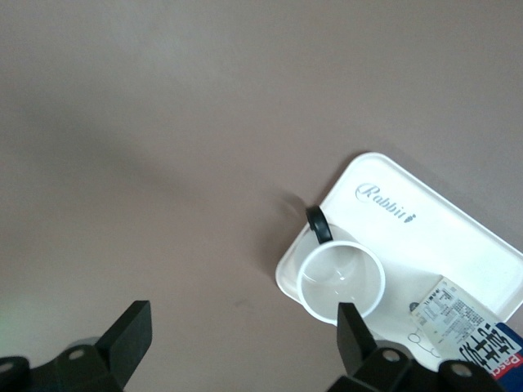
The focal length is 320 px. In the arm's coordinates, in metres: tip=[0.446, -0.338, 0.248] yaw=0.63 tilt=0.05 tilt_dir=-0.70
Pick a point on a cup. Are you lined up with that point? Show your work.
Cup: pixel (341, 279)
Where the gripper would land: (253, 219)
Error right in the image ≈ 0.115 m
Error up in the image ≈ -0.083 m
Image right, in the arm's axes = (cos(yaw), sin(yaw)) = (cos(0.63), sin(0.63)) = (0.808, 0.589)
Image up, in the arm's axes = (-sin(yaw), cos(yaw)) = (-0.589, 0.808)
Move = error right × image right + error up × image up = 0.115 × (0.808, 0.589) + (-0.083) × (-0.589, 0.808) = (0.142, 0.001) m
Goal = tip + move = (0.446, -0.338) + (0.142, 0.001) = (0.588, -0.337) m
Distance to move = √(0.142² + 0.001²) = 0.142 m
Lined up (within 0.02 m)? 0.142 ≥ 0.02, so no
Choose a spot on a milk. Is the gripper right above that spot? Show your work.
Milk: pixel (475, 326)
Where the gripper would land: (253, 219)
Error right in the image ≈ 0.248 m
Error up in the image ≈ -0.109 m
Image right, in the arm's axes = (cos(yaw), sin(yaw)) = (cos(0.63), sin(0.63)) = (0.808, 0.589)
Image up, in the arm's axes = (-sin(yaw), cos(yaw)) = (-0.589, 0.808)
Move = error right × image right + error up × image up = 0.248 × (0.808, 0.589) + (-0.109) × (-0.589, 0.808) = (0.265, 0.058) m
Goal = tip + move = (0.446, -0.338) + (0.265, 0.058) = (0.711, -0.280) m
Distance to move = √(0.265² + 0.058²) = 0.271 m
Lined up (within 0.02 m)? 0.271 ≥ 0.02, so no
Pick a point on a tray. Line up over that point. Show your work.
Tray: pixel (458, 244)
Where the gripper would land: (253, 219)
Error right in the image ≈ 0.273 m
Error up in the image ≈ -0.038 m
Image right, in the arm's axes = (cos(yaw), sin(yaw)) = (cos(0.63), sin(0.63)) = (0.808, 0.589)
Image up, in the arm's axes = (-sin(yaw), cos(yaw)) = (-0.589, 0.808)
Move = error right × image right + error up × image up = 0.273 × (0.808, 0.589) + (-0.038) × (-0.589, 0.808) = (0.243, 0.130) m
Goal = tip + move = (0.446, -0.338) + (0.243, 0.130) = (0.689, -0.208) m
Distance to move = √(0.243² + 0.130²) = 0.276 m
Lined up to begin with (within 0.02 m)? 0.276 ≥ 0.02, so no
